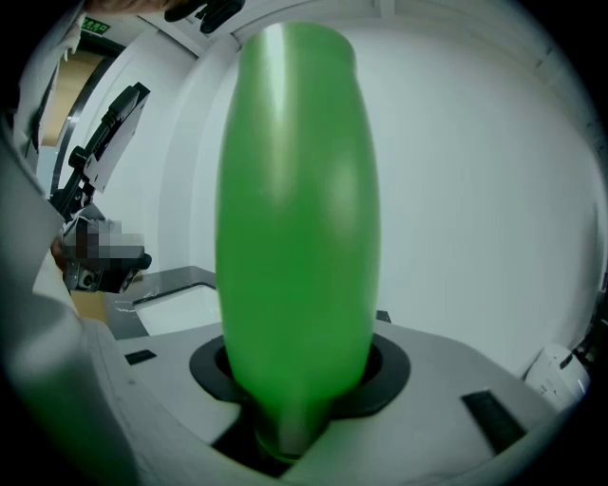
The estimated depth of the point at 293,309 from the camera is 0.041 metres.
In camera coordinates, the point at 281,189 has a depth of 0.041 metres.
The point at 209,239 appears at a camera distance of 0.659 metres.
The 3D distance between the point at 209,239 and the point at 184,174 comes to 0.414 metres.
